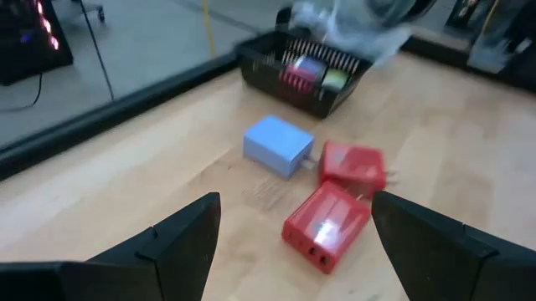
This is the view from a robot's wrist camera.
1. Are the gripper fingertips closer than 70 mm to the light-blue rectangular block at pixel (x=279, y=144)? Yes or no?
No.
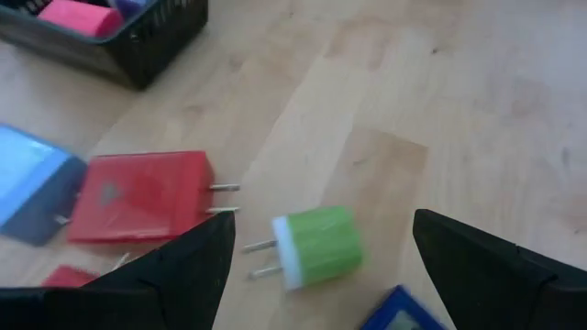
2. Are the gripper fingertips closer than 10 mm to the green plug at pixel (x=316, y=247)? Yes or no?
No.
